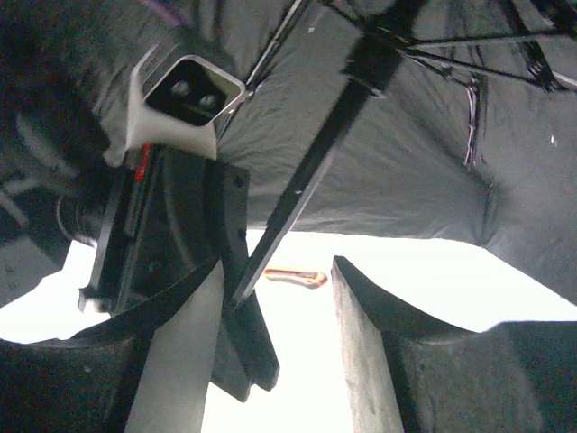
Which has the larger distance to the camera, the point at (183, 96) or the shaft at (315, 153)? the point at (183, 96)
